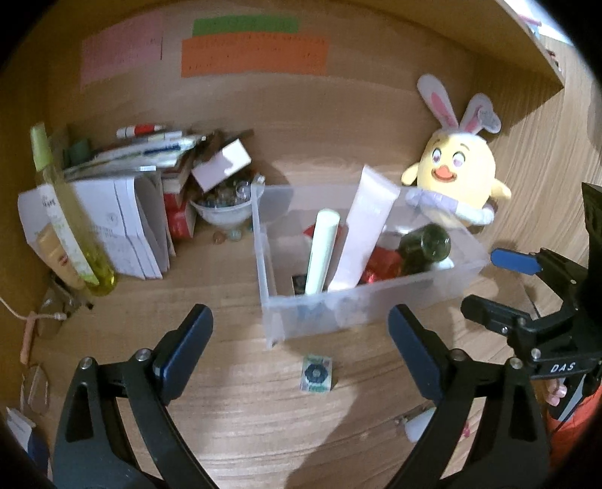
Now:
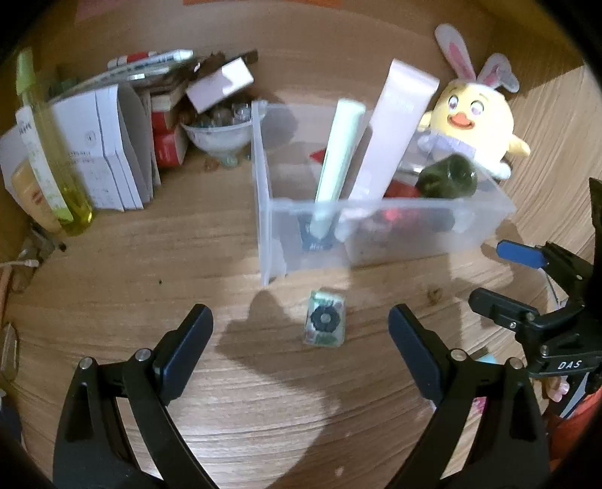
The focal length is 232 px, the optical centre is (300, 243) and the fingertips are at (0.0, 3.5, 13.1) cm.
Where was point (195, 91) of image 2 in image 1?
[200, 172]
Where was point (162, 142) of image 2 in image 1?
[174, 218]
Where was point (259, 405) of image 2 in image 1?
[267, 437]
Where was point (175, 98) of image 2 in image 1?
[183, 179]
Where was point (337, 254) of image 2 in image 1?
[327, 320]
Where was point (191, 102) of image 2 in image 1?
[197, 182]
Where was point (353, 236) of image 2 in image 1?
[340, 304]
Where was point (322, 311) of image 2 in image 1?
[314, 368]
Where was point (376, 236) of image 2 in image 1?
[359, 302]
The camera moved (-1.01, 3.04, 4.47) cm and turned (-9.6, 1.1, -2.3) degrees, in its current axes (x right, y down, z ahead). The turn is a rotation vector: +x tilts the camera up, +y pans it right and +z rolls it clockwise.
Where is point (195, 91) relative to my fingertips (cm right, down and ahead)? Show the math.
Match in image 1: (200, 172)
Lens distortion: too large to triangulate
Estimated depth ≈ 19.3 cm
Right of the camera ≈ -11.5 cm
Down from the camera ≈ -16.6 cm
Offset = (right, down, depth) - fingertips = (-11.5, -16.6, 19.3) - (0.0, 3.5, 13.1) = (-11.5, -20.1, 6.2) cm
Is that point where the fingertips would close? no
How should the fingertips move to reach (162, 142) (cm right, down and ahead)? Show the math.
Match in image 1: (174, 218)
Lens distortion: too large to triangulate
Estimated depth ≈ 20.2 cm
Right of the camera ≈ -15.1 cm
Down from the camera ≈ -11.0 cm
Offset = (right, down, depth) - fingertips = (-15.1, -11.0, 20.2) - (0.0, 3.5, 13.1) = (-15.1, -14.5, 7.1) cm
Is that point where the fingertips would close? no
